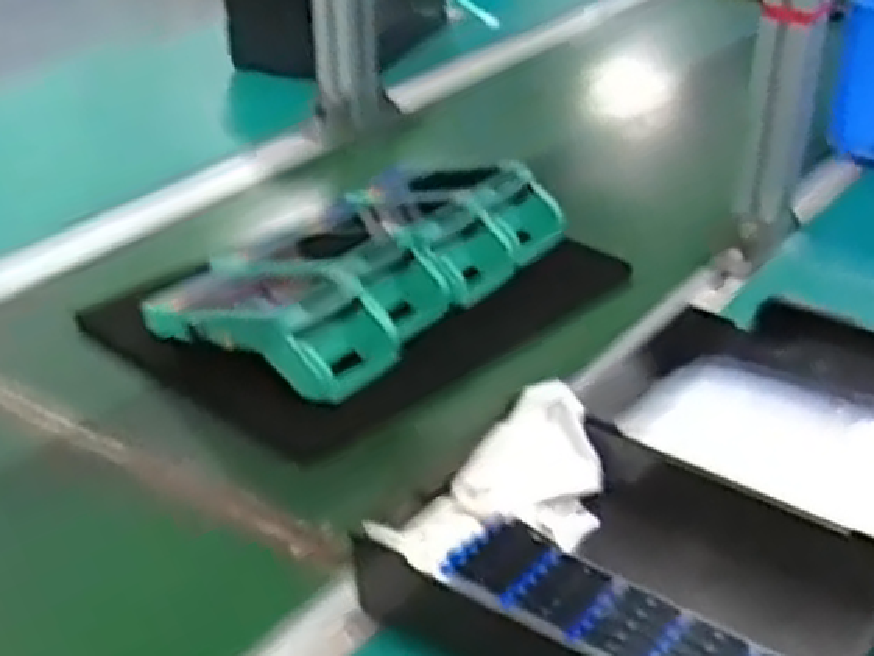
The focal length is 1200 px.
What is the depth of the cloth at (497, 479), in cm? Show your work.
Endpoints: (406, 563), (586, 412)
Real span ~ 13.1 cm
Span in pixels = sqrt((586 - 406)**2 + (563 - 412)**2) = 235 px
Distance from the camera = focal length * real span / span in pixels = 1200 * 13.1 / 235 = 66.9 cm
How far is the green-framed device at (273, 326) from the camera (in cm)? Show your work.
Endpoints: (172, 285), (385, 374)
Real span ~ 15.8 cm
Span in pixels = sqrt((385 - 172)**2 + (374 - 285)**2) = 231 px
Distance from the camera = focal length * real span / span in pixels = 1200 * 15.8 / 231 = 82.1 cm
